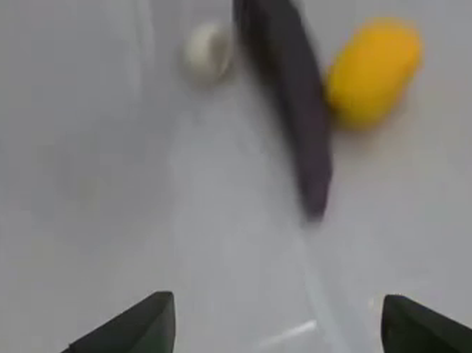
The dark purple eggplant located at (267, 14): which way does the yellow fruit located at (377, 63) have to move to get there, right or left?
Left
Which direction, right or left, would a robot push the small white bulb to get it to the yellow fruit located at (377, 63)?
Right
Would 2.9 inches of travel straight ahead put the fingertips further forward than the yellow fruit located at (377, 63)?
No
